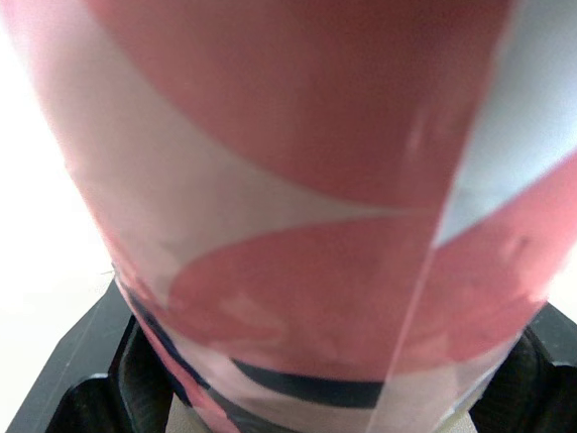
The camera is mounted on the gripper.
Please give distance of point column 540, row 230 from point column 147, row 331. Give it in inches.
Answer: roughly 2.4 in
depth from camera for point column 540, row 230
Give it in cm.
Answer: Close to 5.4 cm.
